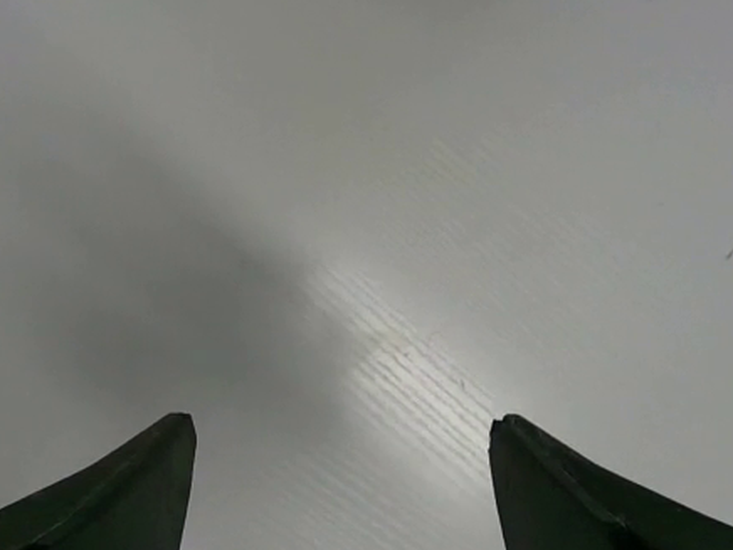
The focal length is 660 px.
Please report the distance between the lens and point (79,249). Measure in centimeters. No need to be exact. Don't use digits.
twenty-nine centimetres
How far is point (400,54) from where the picture was taken? Measure in centimeters. No need to be exact. Don't use digits.
thirty-two centimetres
Now find how far point (352,199) is from point (711,310). Measure in centimeters. No need to be exact. Don't use digits.
nineteen centimetres
I'd like to know the distance between point (298,419) and point (491,362). Measure in centimeters. No need to be exact. Don't use digits.
ten centimetres
Point (352,199) — depth? Measure in centimeters. No need to be exact. Don't use digits.
thirty-one centimetres
What depth would a depth sensor at the camera report for point (711,310)? Measure in centimeters. No need to be exact. Don't use digits.
thirty-three centimetres
How far away does point (298,419) sit from the point where this was shot? Measure in centimeters. No need to be exact. Don't use digits.
thirty centimetres
how far away is point (400,54) from point (79,249)
Measure in centimeters. No need to be exact. Don't use digits.
seventeen centimetres
